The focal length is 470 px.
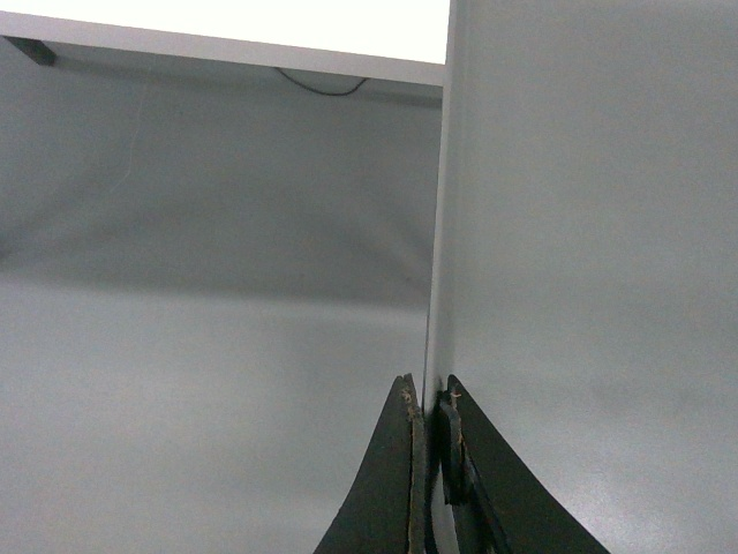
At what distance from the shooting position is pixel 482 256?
122 millimetres

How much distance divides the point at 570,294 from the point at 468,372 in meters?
0.033

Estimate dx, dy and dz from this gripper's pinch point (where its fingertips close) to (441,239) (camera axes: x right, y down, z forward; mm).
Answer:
(6, -34, 13)

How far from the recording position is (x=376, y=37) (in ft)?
0.938

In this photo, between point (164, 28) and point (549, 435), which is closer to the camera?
point (549, 435)

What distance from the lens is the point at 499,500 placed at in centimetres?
6.6

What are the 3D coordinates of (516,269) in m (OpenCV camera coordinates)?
(0.035, -0.004, 0.118)

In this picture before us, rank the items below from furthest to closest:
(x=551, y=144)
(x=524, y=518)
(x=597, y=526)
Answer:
(x=551, y=144), (x=597, y=526), (x=524, y=518)

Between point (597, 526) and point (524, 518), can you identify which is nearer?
point (524, 518)

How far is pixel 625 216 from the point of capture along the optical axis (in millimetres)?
128

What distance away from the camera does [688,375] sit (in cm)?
11.9

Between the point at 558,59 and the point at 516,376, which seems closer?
the point at 516,376

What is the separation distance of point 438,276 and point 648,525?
76mm

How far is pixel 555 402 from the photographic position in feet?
0.363

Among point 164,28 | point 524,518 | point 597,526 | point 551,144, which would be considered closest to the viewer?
point 524,518

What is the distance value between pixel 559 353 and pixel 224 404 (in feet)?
2.861

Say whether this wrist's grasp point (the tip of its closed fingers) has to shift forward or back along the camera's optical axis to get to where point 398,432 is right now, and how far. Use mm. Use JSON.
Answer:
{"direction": "back", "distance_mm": 21}

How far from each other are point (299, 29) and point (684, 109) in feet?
0.773

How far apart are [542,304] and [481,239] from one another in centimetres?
2.3

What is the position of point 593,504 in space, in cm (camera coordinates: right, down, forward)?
(4.8, 4.9, 10.3)

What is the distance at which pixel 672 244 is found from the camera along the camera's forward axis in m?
0.128

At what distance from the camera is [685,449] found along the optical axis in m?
0.110

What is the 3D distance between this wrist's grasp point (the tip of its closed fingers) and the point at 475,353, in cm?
2.3

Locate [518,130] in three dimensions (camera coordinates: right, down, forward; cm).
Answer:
(4.0, -4.5, 13.2)

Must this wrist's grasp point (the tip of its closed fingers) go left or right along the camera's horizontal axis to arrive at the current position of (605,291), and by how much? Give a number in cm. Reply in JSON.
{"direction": "right", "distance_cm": 5.1}

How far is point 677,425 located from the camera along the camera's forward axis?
4.40 inches

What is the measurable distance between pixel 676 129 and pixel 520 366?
0.092 m
